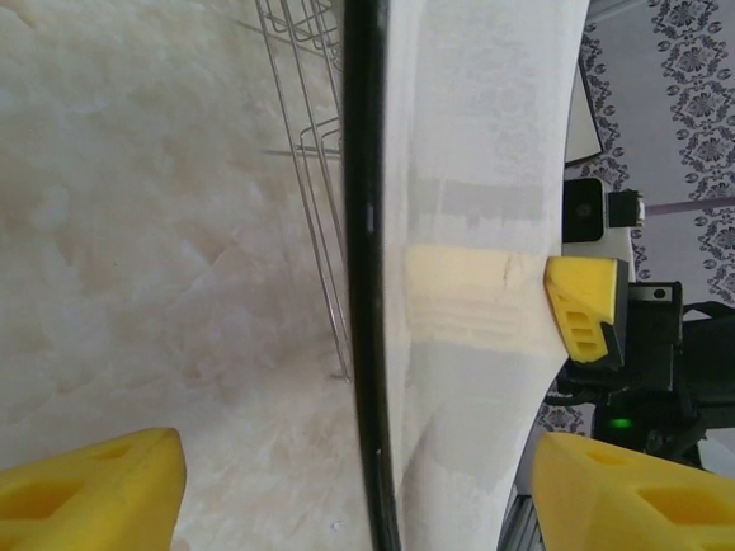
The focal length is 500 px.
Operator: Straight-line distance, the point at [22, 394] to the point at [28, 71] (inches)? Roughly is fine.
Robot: 6
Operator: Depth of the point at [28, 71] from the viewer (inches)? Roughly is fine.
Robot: 10
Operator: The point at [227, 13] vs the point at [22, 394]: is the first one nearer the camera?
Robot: No.
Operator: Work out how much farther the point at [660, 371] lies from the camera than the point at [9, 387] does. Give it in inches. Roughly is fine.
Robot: 2
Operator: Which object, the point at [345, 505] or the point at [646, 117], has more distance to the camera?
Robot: point at [646, 117]
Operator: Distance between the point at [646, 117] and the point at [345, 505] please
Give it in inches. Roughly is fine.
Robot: 25
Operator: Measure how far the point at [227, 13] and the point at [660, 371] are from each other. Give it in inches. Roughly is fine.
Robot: 16
